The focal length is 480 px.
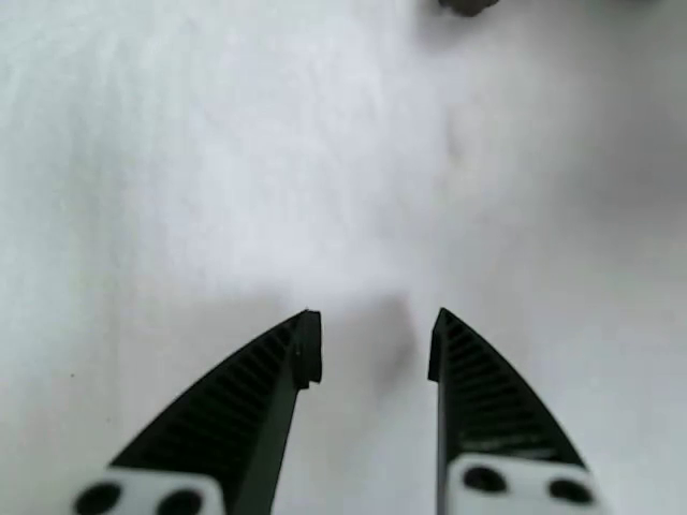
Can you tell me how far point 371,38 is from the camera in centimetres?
15.0

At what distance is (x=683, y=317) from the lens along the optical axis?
0.13 m

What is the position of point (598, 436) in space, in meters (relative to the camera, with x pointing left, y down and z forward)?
(-0.066, 0.046, 0.126)

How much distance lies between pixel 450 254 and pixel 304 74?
0.07 meters

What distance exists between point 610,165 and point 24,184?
0.605 feet

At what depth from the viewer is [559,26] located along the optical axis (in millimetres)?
141

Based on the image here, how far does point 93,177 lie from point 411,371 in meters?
0.12

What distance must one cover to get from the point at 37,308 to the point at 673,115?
20.0 centimetres

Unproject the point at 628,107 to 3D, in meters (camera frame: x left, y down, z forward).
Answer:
(-0.079, -0.041, 0.135)

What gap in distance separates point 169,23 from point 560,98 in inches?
4.99

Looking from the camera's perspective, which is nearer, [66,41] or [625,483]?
[625,483]

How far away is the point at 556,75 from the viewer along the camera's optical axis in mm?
139

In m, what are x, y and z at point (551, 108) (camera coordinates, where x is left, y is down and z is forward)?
(-0.059, -0.042, 0.139)

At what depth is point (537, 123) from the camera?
0.14 m

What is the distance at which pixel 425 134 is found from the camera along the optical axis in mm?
144

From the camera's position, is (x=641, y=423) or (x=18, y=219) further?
(x=18, y=219)

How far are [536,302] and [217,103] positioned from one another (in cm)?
11.4

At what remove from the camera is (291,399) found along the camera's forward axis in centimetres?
11.2

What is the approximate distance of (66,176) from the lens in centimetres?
16.2

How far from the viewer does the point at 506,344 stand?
0.436 ft

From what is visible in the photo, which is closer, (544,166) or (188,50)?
(544,166)
